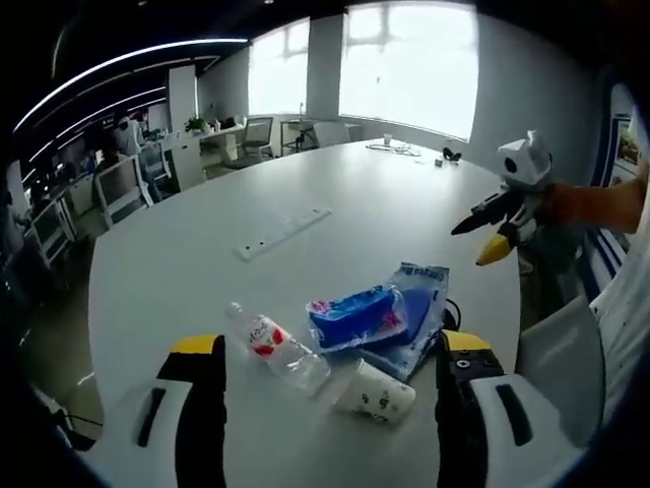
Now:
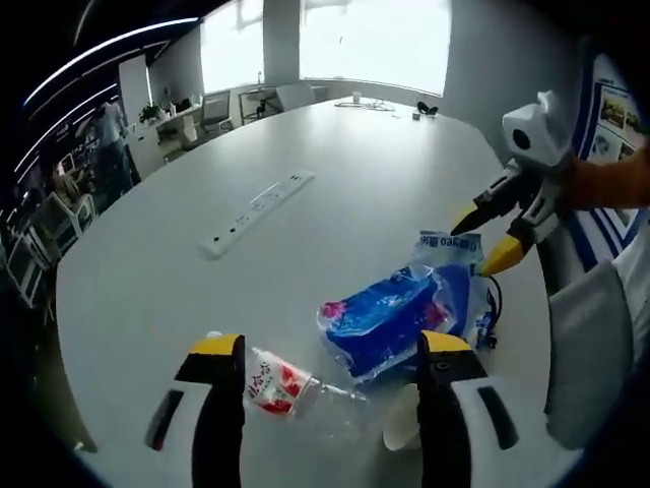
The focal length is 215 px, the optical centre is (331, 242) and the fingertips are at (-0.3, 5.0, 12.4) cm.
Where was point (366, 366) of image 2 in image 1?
[332, 342]
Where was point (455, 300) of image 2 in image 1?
[408, 311]
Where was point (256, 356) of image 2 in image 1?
[260, 318]
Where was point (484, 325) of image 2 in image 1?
[435, 337]
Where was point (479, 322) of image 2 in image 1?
[431, 334]
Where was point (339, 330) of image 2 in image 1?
[319, 314]
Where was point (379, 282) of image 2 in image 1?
[359, 293]
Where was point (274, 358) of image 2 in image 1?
[271, 322]
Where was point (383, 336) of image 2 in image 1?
[348, 324]
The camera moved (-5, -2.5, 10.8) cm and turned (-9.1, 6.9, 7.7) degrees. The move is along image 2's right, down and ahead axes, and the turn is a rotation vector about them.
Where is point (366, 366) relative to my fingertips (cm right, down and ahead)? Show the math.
In image 1: (332, 342)
Lens distortion: too large to triangulate
Depth: about 17.5 cm
Right of the camera: about 3.3 cm
Down from the camera: about 11.6 cm
From the fingertips = (right, down, depth) - fingertips = (3.3, 11.6, 17.5) - (-0.3, 5.0, 12.4) = (3.6, 6.6, 5.1) cm
Between the fingers? no
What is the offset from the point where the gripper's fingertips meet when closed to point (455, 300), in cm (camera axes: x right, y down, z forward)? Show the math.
In image 1: (408, 311)
Lens distortion: too large to triangulate
Depth: about 22.3 cm
Right of the camera: about 15.2 cm
Down from the camera: about 7.1 cm
From the fingertips = (right, down, depth) - fingertips = (15.2, 7.1, 22.3) - (-0.3, 5.0, 12.4) = (15.5, 2.1, 9.9) cm
Between the fingers? no
